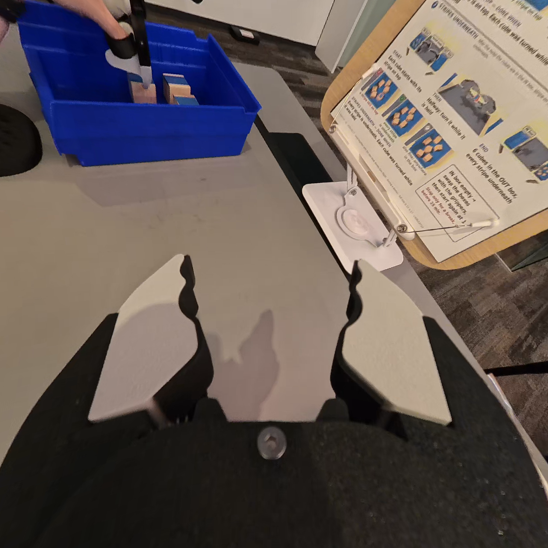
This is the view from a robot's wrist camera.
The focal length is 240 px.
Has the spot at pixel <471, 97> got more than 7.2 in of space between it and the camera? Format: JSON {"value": true}
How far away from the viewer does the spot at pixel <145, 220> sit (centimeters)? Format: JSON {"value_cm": 35.3}
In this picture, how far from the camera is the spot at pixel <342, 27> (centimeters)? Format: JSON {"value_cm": 258.0}
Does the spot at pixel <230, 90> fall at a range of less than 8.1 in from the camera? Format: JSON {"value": false}
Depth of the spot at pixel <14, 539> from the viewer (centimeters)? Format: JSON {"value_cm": 3.9}
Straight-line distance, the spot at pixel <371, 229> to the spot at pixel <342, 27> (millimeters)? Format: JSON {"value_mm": 3301}
